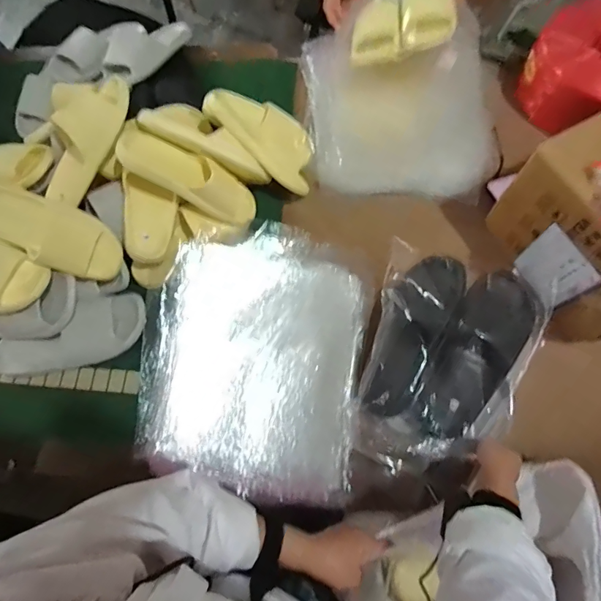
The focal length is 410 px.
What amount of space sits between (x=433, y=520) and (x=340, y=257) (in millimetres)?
471

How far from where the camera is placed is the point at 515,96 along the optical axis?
2.869 feet

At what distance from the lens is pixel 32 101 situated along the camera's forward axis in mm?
892

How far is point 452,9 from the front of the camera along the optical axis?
0.729 m

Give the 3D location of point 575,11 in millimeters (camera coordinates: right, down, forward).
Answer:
(500, -525, 738)

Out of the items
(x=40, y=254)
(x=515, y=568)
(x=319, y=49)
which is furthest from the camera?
(x=319, y=49)

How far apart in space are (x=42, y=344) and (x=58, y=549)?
57.0 centimetres

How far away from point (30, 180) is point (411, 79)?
0.757m

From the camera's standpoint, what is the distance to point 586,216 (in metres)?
0.559

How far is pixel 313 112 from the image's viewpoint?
2.827ft

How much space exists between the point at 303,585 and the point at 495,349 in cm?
41.6

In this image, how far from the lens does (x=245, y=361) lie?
70.5 cm

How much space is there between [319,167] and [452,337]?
41.4cm

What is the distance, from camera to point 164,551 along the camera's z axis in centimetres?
36.1

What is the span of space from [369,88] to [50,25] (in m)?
1.132

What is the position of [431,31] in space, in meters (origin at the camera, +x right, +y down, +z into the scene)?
(0.240, -0.495, 0.746)

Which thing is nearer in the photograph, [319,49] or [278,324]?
[278,324]

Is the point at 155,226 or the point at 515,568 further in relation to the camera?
the point at 155,226

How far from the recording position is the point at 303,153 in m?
0.835

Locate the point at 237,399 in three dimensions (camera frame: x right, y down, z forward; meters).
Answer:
(-0.107, 0.168, 0.687)

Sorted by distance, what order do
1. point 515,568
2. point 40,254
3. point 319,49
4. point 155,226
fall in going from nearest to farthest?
point 515,568
point 40,254
point 155,226
point 319,49

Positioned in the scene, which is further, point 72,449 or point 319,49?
point 319,49

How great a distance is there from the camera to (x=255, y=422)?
68.2cm
